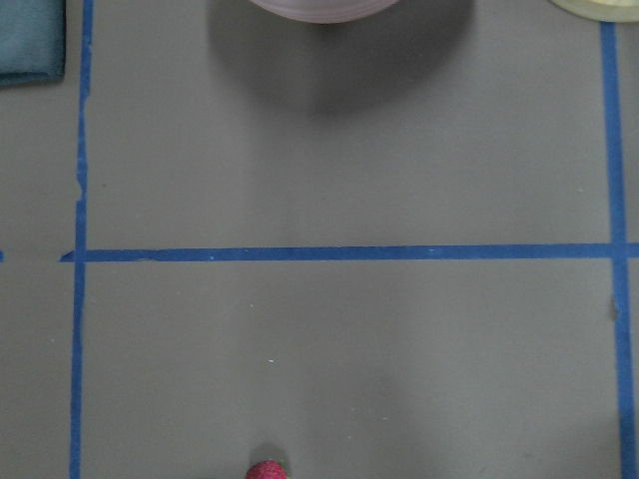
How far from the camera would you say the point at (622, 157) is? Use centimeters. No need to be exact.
The point at (622, 157) sits about 31 centimeters away.
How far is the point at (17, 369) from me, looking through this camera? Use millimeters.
Approximately 377 millimeters.
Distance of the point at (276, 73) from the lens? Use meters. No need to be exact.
Approximately 0.35 meters.
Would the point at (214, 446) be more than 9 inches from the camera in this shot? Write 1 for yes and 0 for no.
1
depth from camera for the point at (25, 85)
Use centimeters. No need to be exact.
39 centimeters from the camera.
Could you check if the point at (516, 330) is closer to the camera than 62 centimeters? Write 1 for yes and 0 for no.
1
